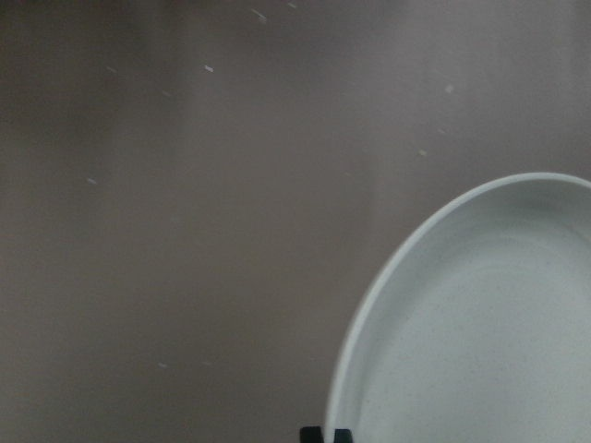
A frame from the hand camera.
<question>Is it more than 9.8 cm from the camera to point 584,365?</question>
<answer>Yes.</answer>
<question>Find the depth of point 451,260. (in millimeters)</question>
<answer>Maybe 191 mm.</answer>
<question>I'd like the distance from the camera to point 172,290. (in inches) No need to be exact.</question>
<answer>12 in.</answer>
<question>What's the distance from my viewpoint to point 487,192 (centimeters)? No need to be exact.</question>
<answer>Somewhere near 19 cm.</answer>
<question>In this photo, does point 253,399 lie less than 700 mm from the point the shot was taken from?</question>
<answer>Yes.</answer>
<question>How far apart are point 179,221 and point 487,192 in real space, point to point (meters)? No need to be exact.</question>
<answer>0.20 m or so.</answer>
